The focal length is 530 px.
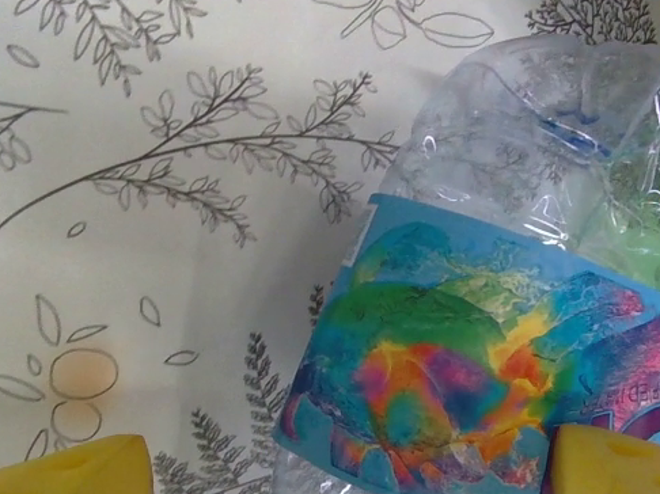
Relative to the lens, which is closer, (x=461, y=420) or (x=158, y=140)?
(x=461, y=420)

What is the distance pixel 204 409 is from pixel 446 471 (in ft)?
0.18

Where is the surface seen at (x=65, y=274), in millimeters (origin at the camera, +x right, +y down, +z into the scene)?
(-53, 6, 106)

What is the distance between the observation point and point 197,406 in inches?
4.61

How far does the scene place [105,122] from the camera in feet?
0.35

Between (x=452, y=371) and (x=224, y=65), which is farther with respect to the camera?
(x=224, y=65)

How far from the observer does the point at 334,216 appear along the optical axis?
125mm

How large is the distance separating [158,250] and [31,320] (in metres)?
0.03

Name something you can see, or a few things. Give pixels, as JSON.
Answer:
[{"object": "clear bottle", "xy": [469, 344]}]

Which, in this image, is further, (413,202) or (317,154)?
(317,154)

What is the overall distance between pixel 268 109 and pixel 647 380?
94mm

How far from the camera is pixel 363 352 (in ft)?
0.29

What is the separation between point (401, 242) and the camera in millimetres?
91

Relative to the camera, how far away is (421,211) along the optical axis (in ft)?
0.30

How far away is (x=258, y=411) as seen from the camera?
12.2 centimetres

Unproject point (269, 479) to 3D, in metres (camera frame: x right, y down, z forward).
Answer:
(-0.014, 0.055, 0.124)

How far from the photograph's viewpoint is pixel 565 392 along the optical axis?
0.09 m

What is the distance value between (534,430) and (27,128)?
0.11 meters
